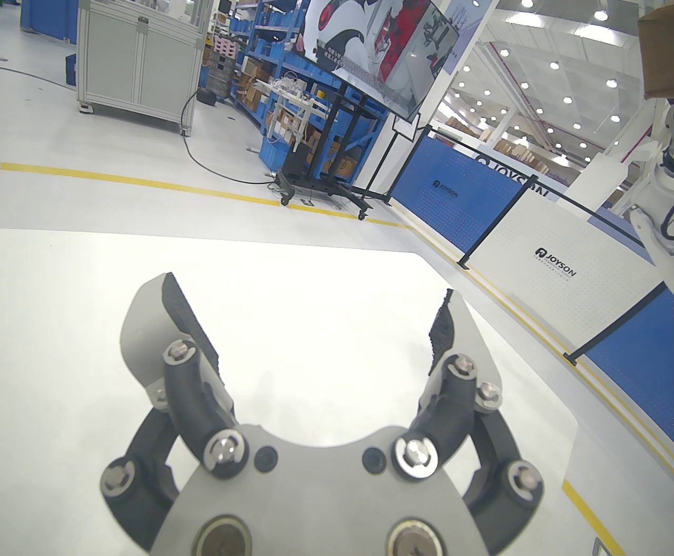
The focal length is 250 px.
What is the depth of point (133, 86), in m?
2.16
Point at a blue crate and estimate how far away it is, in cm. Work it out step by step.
Pixel: (272, 153)
Edge pixels: (269, 169), (276, 140)
Apparent span = √((276 − 269)² + (169 − 140)²) = 30 px
Actual span ≈ 34.0 cm
Depth = focal length × actual span / apparent span = 250 × 34.0 / 30 = 283.3 cm
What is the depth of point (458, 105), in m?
5.41
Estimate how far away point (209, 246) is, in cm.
41.9
